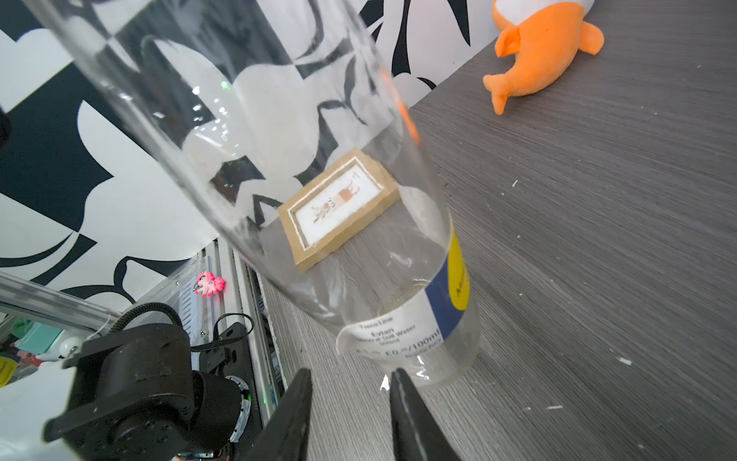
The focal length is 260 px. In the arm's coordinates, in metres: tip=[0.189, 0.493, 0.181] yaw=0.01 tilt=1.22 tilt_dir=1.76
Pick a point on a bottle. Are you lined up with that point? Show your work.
Bottle: pixel (252, 92)
Spot straight below the gripper: (443, 431)
Gap right in the image ≈ 0.008 m (measured in the arm's xy plane; from this camera angle, the point appears left of the landing spot)
Gap up in the image ≈ 0.045 m
Image right, in the arm's axes = (cos(yaw), sin(yaw)) = (cos(0.01), sin(0.01)) = (1.000, 0.010)
Image up, in the arm's axes = (-sin(yaw), cos(yaw)) = (-0.010, 1.000)
Move = gap right * image right + gap up * image up = 0.008 * (1.000, 0.010) + 0.045 * (-0.010, 1.000) = (0.008, 0.045) m
New position = tip + move = (0.189, 0.493) + (0.008, 0.045) = (0.197, 0.538) m
Distance to move = sqrt(0.008^2 + 0.045^2) = 0.046 m
Lined up (within 0.02 m)? 0.046 >= 0.02, so no
